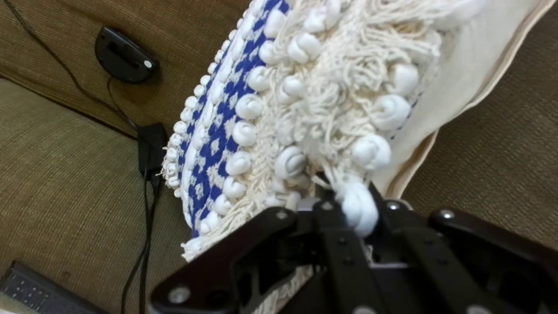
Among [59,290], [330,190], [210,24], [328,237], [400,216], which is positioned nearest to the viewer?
[328,237]

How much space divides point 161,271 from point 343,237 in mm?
462

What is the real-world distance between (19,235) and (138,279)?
0.169 m

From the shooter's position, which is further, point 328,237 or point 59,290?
point 59,290

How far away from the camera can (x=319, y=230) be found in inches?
4.19

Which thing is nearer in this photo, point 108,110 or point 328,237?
point 328,237

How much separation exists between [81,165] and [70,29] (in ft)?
0.781

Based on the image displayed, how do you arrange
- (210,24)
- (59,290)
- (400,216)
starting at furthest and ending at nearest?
(210,24) → (59,290) → (400,216)

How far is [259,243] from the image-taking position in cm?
10.4

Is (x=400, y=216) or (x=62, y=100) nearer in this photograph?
(x=400, y=216)

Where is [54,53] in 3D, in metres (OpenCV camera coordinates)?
(-0.403, -0.187, 0.570)

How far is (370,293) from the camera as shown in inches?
2.92

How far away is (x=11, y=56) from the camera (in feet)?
1.870

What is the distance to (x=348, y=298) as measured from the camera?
0.238 feet

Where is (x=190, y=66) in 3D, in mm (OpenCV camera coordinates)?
(-163, -165, 573)

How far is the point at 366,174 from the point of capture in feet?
0.503

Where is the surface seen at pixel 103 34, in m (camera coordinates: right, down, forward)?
(-0.300, -0.209, 0.539)

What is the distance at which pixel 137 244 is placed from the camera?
19.20 inches

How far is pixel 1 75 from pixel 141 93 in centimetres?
25.0

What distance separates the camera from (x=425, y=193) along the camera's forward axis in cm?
32.6

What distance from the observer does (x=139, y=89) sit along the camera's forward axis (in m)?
0.596

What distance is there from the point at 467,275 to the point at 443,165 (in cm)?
25.5

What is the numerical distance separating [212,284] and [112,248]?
46.0 centimetres
